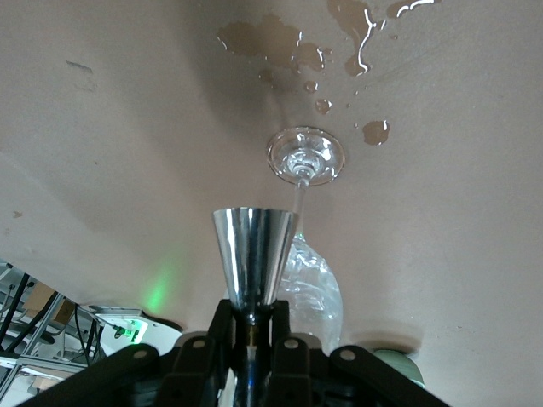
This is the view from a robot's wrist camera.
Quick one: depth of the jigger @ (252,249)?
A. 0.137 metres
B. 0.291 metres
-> A.
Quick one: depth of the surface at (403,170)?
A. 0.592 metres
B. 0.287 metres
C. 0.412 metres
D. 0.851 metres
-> B.
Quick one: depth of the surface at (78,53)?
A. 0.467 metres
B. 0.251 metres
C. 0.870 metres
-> B.
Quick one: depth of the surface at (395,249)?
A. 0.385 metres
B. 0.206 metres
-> A.
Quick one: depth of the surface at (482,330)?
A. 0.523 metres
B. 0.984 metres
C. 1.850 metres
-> A.
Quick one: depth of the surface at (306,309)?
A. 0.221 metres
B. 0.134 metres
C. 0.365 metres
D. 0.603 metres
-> A.
